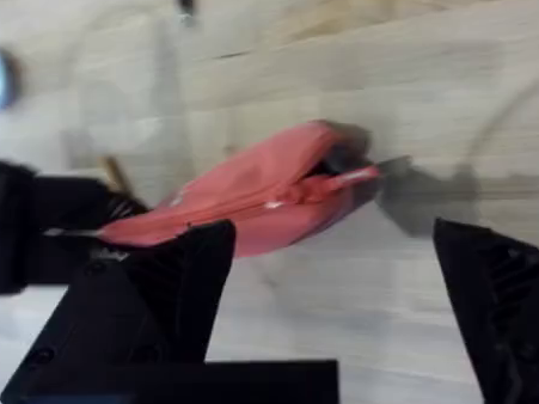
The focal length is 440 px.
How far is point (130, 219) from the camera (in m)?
0.35
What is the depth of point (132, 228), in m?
0.35
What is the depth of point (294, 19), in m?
0.36
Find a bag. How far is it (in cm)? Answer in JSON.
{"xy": [274, 190], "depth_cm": 29.4}
